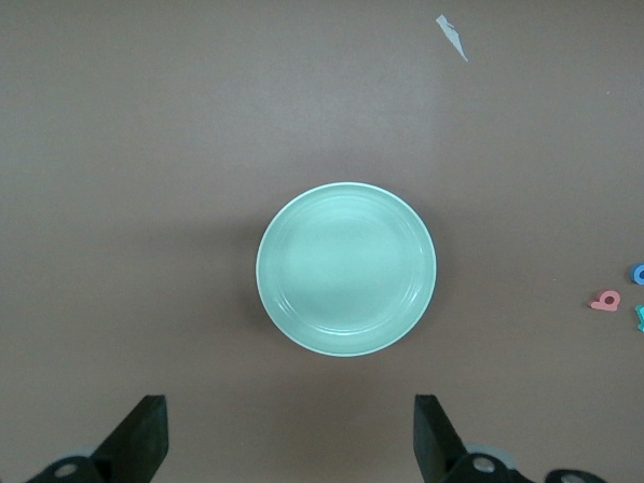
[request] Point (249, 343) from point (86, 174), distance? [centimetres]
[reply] 26.3 cm
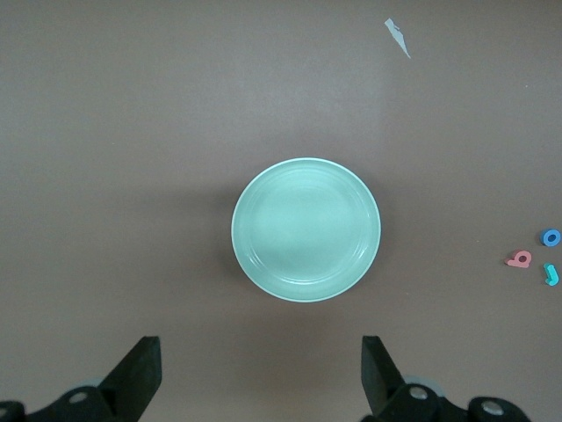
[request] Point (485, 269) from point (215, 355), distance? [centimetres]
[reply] 41.8 cm
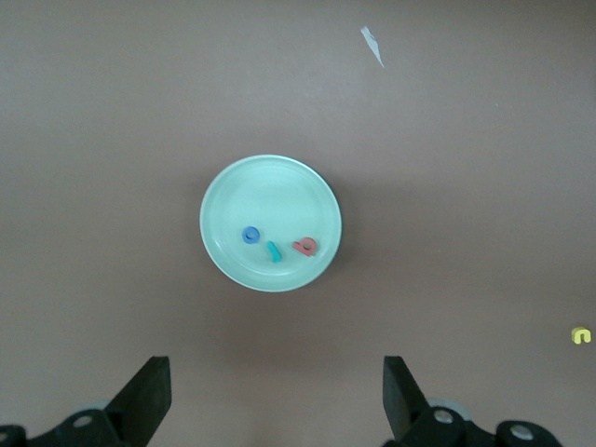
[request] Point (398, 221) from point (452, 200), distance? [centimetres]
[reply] 8.1 cm
